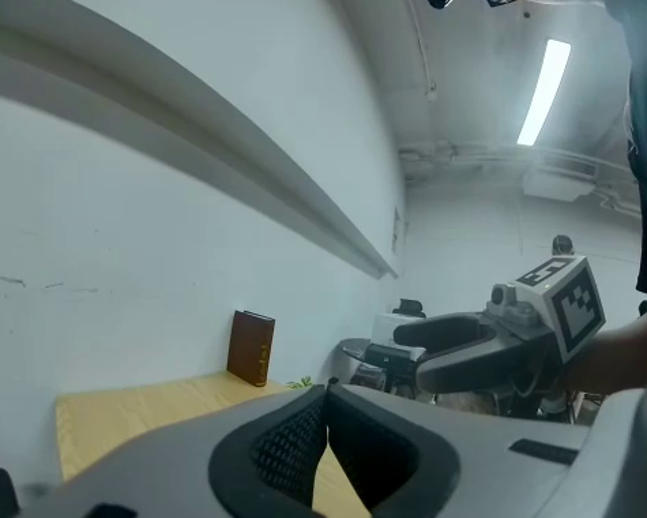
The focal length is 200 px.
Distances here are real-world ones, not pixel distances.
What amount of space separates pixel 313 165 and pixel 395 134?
217.5 cm

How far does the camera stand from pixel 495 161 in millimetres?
2165

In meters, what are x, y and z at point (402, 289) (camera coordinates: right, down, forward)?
(1.200, 0.447, 2.979)

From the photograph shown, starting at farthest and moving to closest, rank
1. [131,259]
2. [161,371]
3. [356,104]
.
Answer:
[356,104], [161,371], [131,259]

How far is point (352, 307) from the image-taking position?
170.3 centimetres

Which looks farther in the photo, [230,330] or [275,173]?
[275,173]

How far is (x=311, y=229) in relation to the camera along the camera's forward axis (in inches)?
42.95

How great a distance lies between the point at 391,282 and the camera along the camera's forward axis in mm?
2788

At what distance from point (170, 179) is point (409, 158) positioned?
2.984 m

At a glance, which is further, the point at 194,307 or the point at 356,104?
the point at 356,104

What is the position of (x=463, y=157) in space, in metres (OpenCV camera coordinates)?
(1.788, -1.357, 2.283)

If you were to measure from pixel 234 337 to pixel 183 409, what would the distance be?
11.94 inches

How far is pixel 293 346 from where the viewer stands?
97.8cm

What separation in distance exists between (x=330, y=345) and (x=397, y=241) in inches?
67.92

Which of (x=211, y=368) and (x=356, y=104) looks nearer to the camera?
(x=211, y=368)

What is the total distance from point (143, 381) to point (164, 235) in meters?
0.395

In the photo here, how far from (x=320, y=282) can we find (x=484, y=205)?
9.852ft

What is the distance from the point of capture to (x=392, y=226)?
2279 millimetres

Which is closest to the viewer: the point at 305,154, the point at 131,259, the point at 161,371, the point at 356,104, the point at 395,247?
the point at 131,259

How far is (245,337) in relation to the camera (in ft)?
2.006

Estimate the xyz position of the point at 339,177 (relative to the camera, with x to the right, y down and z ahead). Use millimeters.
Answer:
(82, -409, 1017)

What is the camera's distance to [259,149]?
2.058ft

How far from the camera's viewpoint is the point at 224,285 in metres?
0.632
